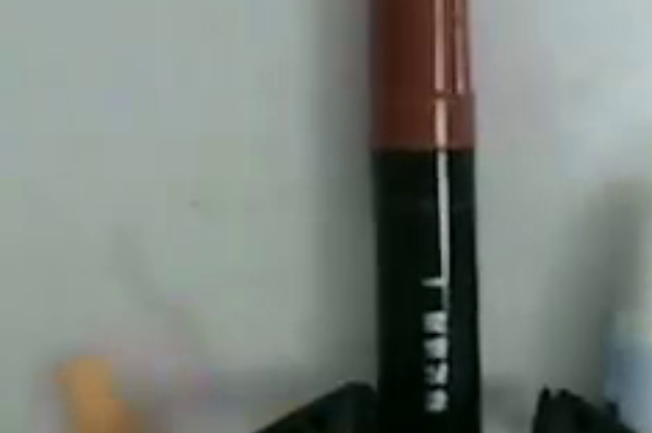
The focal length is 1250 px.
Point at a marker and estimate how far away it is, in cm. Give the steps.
Pixel: (423, 251)
Edge pixels: (377, 380), (477, 378)
Span in pixels = sqrt((477 - 377)**2 + (380 - 378)**2) = 100 px
True span ~ 1.1 cm
Depth = focal length * true span / span in pixels = 1250 * 1.1 / 100 = 13.8 cm
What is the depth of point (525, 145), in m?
0.146
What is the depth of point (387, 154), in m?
0.140
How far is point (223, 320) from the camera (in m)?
0.146
